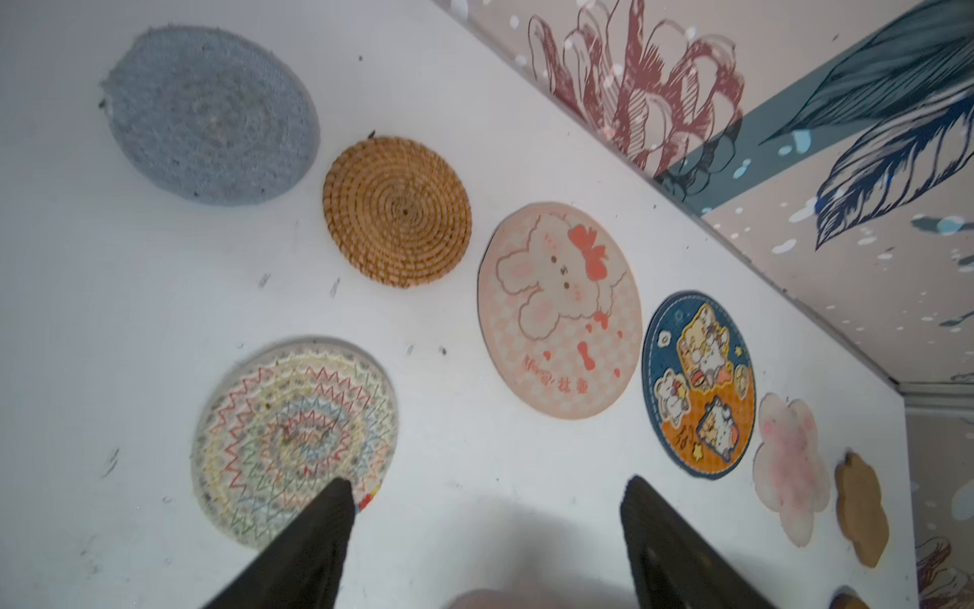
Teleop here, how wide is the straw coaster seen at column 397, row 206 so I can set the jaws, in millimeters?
105
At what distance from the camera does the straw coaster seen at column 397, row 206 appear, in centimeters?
25.0
